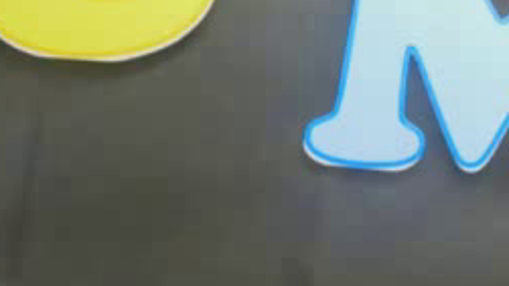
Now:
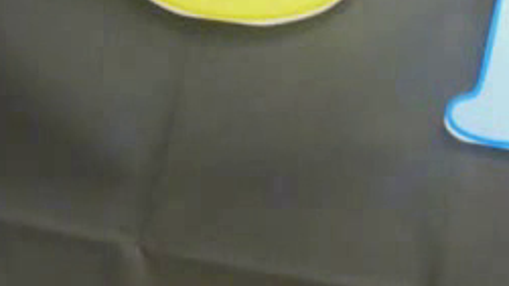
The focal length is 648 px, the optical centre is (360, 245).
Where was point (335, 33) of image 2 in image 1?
[194, 62]
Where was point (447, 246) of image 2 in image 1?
[314, 273]
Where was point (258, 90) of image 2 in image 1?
[112, 125]
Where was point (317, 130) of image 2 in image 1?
[172, 163]
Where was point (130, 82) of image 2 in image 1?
out of view
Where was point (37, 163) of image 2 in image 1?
out of view
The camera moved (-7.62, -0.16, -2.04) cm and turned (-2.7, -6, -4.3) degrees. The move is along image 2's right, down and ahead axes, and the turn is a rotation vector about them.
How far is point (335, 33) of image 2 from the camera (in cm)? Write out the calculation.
Same point in image 1: (194, 62)
Lens distortion: too large to triangulate
Estimated depth ≈ 70.8 cm
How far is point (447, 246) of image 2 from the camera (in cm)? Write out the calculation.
Same point in image 1: (314, 273)
Lens distortion: small
Without the rotation = (314, 273) rotated by (2.7, 6, 4.3) degrees = (381, 241)
Shift in x = 381 - 447 = -66 px
Pixels from centre = 381 - 360 = 21 px
Depth = (focal length * move right - pixels from centre * move ahead) / shift = (648 * (-7.62) - 21 * (-2.04)) / (-66) = (-4937.76 - (-42.84)) / (-66) = -4894.92 / (-66) = 74.2 cm
